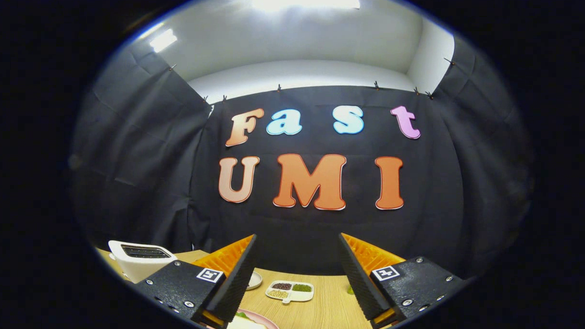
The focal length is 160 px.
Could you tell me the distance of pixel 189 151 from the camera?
107.7 cm

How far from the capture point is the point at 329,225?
0.68 m

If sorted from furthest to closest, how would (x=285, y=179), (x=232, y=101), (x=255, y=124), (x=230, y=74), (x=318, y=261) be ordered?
1. (x=230, y=74)
2. (x=232, y=101)
3. (x=255, y=124)
4. (x=285, y=179)
5. (x=318, y=261)

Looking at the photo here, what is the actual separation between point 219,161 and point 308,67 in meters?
1.26

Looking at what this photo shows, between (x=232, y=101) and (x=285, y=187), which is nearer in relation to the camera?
(x=285, y=187)

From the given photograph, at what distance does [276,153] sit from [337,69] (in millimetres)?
1063

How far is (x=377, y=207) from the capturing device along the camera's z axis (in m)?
0.65

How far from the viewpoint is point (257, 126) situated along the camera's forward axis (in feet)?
3.43

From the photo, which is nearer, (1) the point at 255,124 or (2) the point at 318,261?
(2) the point at 318,261

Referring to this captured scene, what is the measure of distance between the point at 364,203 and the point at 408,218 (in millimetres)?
260

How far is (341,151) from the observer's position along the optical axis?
2.615 feet

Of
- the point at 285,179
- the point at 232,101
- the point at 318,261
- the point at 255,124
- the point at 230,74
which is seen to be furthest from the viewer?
the point at 230,74

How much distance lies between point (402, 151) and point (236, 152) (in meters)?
1.02

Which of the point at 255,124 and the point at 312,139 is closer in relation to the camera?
the point at 312,139

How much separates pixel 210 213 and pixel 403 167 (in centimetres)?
125.1

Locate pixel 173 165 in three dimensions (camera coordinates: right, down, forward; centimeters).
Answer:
(-88.2, -0.2, 92.3)

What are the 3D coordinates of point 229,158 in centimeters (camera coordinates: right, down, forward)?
(-43.6, -4.9, 102.3)

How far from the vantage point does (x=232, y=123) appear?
1.15 metres

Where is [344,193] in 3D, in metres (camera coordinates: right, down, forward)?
(0.252, 0.158, 0.717)

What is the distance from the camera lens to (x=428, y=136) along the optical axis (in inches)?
25.97

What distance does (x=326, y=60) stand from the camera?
1.33 meters

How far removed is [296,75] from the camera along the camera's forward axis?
1212 millimetres

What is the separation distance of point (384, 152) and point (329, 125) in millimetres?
360
